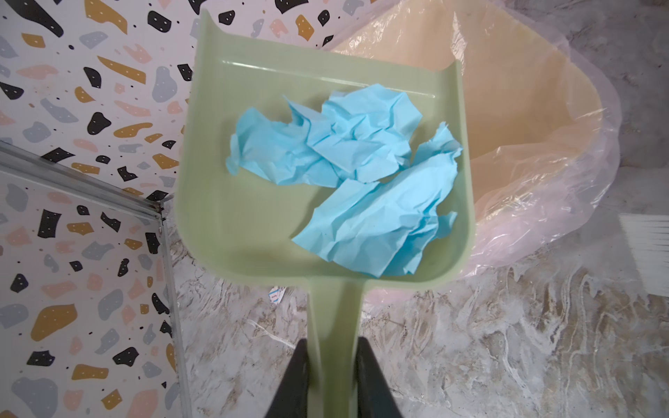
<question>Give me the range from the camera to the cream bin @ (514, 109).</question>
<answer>8.3 in</answer>
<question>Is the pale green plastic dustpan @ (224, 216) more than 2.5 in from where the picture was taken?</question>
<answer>yes</answer>
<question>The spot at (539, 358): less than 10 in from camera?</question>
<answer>no</answer>
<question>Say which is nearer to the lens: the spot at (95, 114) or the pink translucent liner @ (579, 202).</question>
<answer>the pink translucent liner @ (579, 202)</answer>
